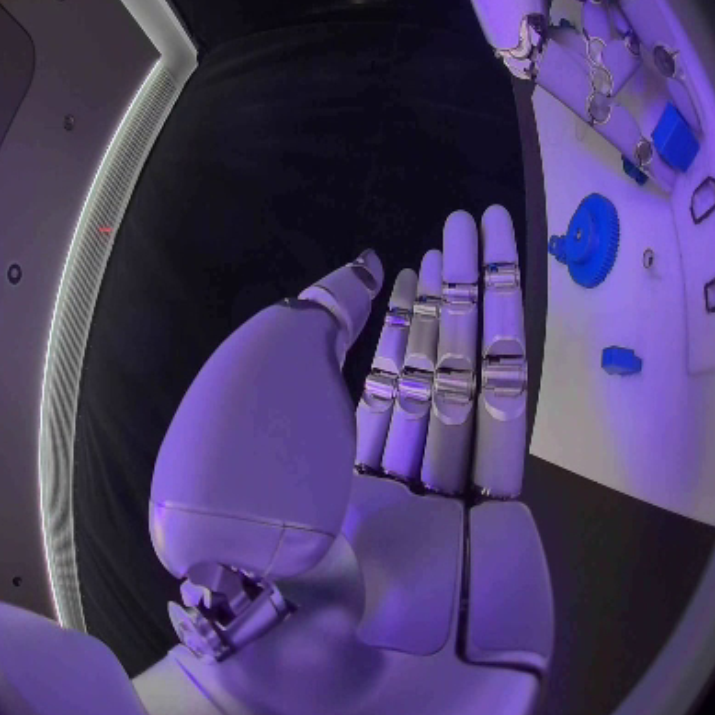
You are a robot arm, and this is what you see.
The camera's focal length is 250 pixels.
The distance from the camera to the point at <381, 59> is 26.3 inches.
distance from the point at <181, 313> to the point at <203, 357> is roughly 6.5 inches
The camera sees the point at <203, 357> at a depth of 26.7 inches.
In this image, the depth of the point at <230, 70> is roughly 30.5 inches.
